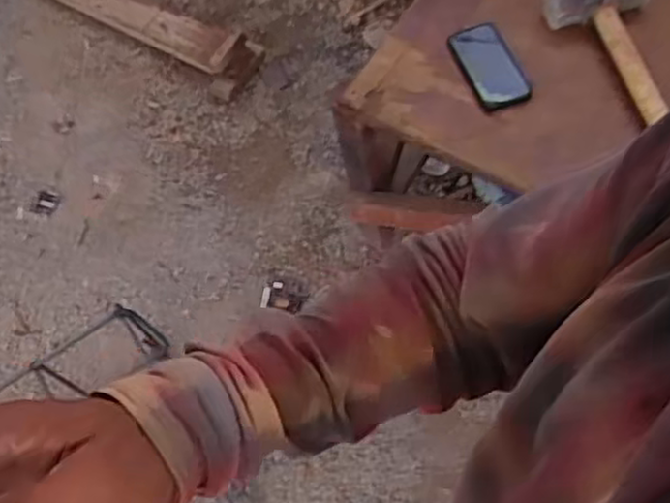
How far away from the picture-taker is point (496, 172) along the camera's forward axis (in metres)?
1.035

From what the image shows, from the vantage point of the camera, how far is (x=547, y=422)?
1.076 feet

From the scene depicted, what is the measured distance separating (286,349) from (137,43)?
1.513 meters

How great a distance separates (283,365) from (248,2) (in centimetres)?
157.8

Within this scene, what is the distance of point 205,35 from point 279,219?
45.8cm

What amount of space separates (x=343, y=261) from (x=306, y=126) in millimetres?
314

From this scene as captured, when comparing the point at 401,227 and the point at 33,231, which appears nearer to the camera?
the point at 401,227

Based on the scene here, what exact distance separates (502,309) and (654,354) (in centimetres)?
11.2

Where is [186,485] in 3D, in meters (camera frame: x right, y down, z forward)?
(-0.064, 0.101, 0.323)

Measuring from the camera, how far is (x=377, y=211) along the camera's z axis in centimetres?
126.6

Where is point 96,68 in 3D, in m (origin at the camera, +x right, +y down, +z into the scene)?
(-0.560, -0.429, 1.742)

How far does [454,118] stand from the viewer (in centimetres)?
105.3

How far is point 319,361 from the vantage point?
373 millimetres

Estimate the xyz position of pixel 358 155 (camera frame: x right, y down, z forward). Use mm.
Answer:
(40, -163, 1262)

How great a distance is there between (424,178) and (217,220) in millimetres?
446

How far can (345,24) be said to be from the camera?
5.576 ft

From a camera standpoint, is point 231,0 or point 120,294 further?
point 231,0

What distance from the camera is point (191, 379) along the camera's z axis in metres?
0.346

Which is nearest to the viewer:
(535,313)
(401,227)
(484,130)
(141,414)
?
(141,414)

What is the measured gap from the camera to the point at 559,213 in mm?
374

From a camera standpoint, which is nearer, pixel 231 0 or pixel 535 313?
pixel 535 313

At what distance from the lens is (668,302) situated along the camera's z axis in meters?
0.266

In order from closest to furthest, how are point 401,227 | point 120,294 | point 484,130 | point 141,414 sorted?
1. point 141,414
2. point 484,130
3. point 401,227
4. point 120,294
